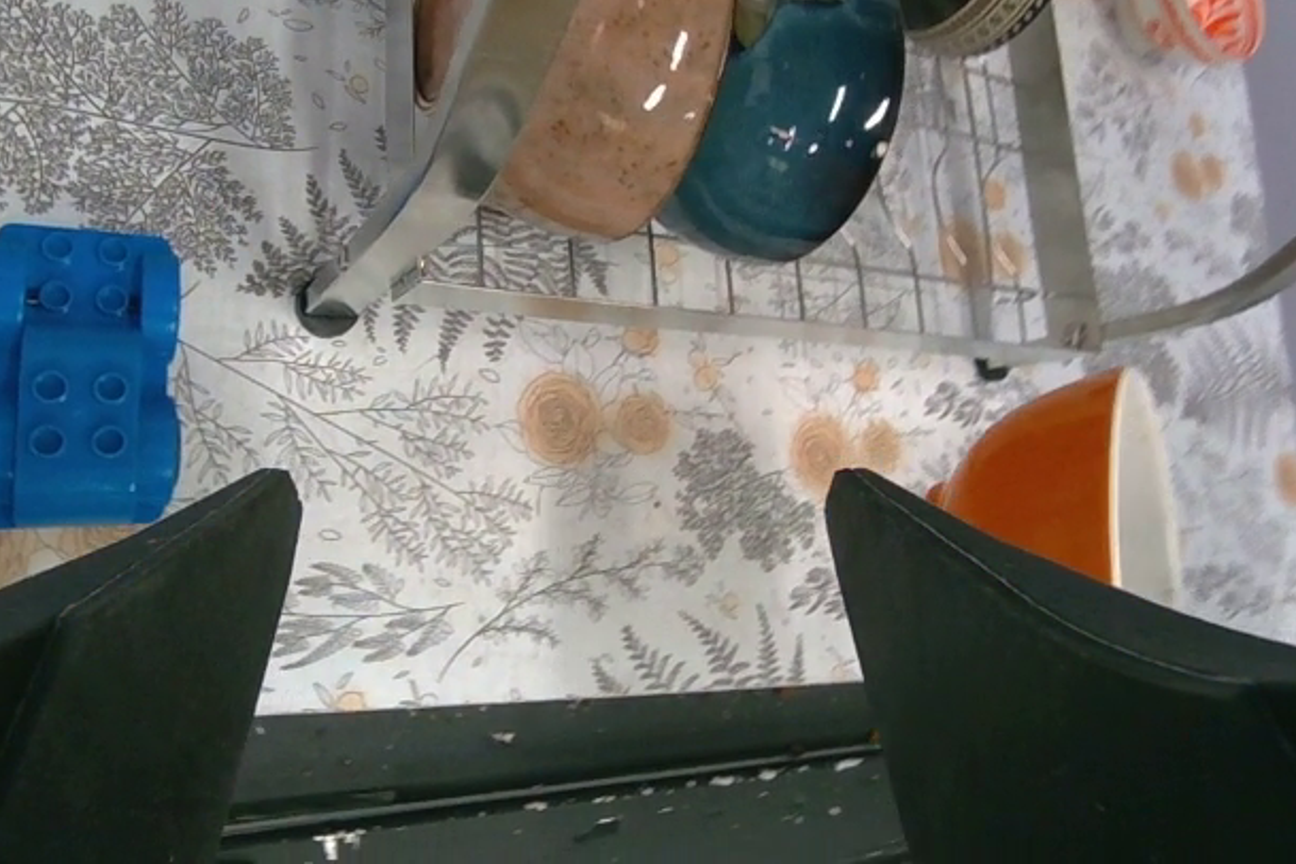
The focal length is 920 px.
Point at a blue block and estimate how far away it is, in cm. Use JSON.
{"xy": [77, 316], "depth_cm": 28.8}
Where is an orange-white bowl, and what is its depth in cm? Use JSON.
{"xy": [1194, 3], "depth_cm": 65.4}
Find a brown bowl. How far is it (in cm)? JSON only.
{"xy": [599, 160], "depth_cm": 26.4}
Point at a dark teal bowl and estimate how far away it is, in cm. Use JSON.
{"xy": [773, 188], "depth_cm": 30.3}
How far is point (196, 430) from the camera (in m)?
0.318
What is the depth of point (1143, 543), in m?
0.272
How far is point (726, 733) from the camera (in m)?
0.402
